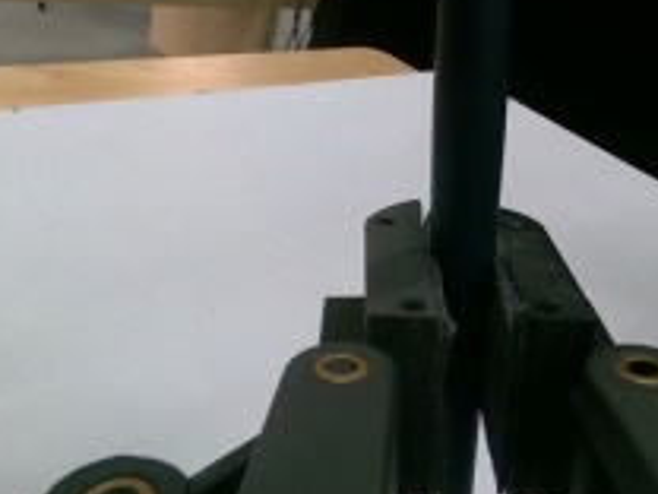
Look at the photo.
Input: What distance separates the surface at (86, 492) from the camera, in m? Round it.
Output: about 0.06 metres
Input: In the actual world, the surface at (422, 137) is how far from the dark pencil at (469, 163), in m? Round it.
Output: about 0.39 metres
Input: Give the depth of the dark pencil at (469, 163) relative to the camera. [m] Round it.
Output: about 0.09 metres
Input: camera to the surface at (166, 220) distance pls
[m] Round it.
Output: about 0.33 metres
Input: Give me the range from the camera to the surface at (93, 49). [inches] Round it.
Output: about 87 inches
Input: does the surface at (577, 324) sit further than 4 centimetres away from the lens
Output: yep
